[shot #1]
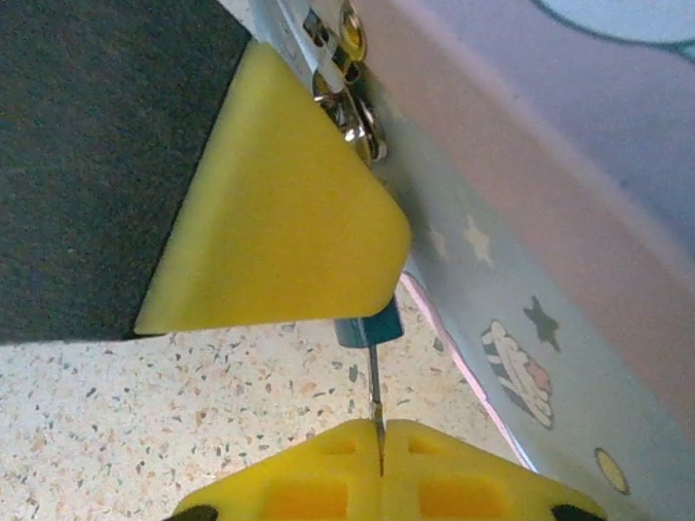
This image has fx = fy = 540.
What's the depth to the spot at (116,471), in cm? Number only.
17.6
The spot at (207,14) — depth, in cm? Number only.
5.7
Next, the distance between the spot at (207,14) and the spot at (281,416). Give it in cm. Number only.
12.9
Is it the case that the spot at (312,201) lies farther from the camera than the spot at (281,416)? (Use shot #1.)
No.
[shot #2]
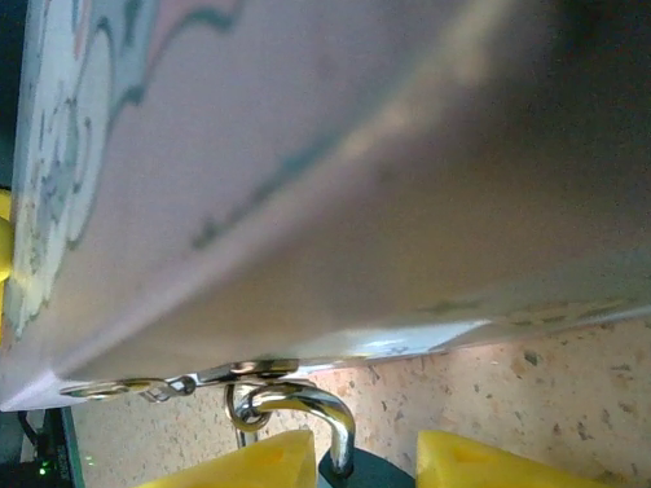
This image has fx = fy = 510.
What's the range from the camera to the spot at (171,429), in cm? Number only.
24.0
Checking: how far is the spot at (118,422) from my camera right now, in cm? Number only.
32.1
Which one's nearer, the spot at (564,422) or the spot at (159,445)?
spot at (564,422)
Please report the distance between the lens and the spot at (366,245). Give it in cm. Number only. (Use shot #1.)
7.7
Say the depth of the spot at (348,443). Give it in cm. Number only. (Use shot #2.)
9.6
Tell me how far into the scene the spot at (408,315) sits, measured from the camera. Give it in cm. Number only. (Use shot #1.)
16.1
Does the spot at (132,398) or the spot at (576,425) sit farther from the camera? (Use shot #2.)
spot at (132,398)
